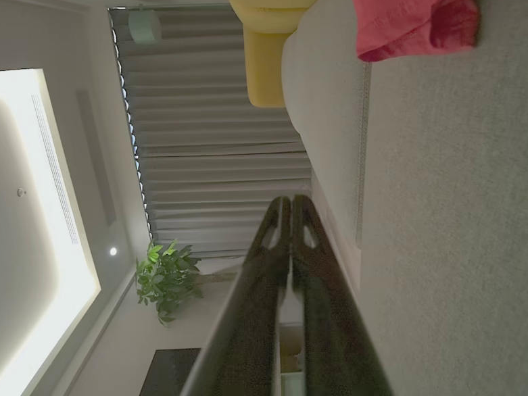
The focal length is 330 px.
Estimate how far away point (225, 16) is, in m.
3.35
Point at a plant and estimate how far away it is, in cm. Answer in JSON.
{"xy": [165, 276], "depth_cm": 334.0}
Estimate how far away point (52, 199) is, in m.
2.96
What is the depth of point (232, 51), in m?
3.46
